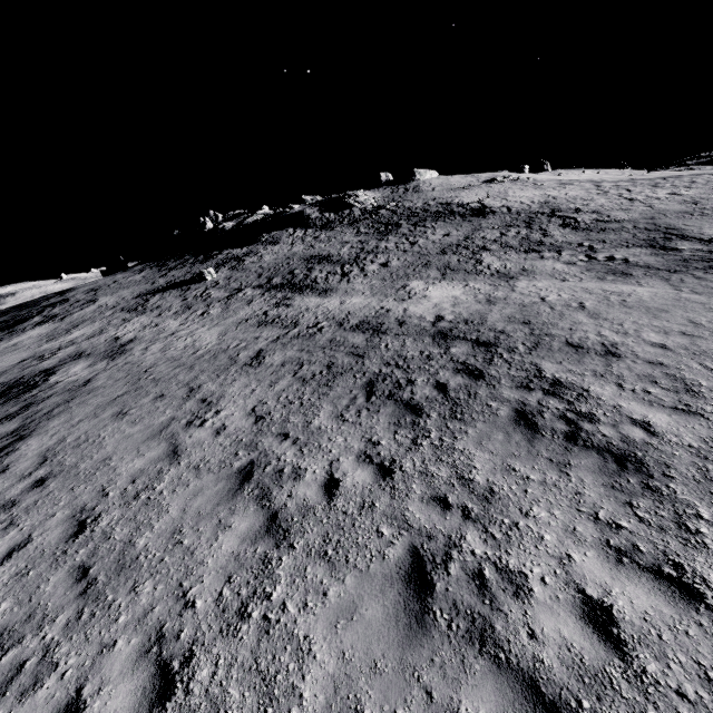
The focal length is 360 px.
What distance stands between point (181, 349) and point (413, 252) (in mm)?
18440

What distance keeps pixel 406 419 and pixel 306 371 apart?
4.68m

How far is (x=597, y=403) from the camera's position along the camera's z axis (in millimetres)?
7402

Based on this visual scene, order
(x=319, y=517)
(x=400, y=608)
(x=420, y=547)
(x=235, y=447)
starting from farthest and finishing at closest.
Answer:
1. (x=235, y=447)
2. (x=319, y=517)
3. (x=420, y=547)
4. (x=400, y=608)

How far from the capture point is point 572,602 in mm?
3994

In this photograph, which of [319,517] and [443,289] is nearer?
[319,517]

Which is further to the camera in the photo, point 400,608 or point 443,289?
point 443,289

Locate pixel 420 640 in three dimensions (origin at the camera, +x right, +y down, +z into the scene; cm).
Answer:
(70, 310, 389)

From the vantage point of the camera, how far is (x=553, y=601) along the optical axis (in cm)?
404

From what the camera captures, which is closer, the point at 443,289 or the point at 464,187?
the point at 443,289

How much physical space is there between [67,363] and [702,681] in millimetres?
24451

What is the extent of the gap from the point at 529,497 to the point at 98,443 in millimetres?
10534

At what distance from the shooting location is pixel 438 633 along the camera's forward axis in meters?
3.92

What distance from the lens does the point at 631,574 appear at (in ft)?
13.7

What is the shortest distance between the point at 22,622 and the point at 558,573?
7274 millimetres

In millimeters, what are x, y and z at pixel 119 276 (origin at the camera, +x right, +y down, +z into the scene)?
(-35361, -11898, 53250)

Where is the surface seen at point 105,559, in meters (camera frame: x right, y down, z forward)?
(-4.12, 3.33, 5.84)

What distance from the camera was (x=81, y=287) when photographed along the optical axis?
51.5 meters

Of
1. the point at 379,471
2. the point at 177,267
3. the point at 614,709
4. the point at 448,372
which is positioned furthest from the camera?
the point at 177,267

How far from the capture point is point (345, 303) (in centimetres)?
1981

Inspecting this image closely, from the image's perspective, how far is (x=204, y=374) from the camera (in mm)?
13188

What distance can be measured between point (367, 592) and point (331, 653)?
0.77 metres

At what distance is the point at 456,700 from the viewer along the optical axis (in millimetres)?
3357
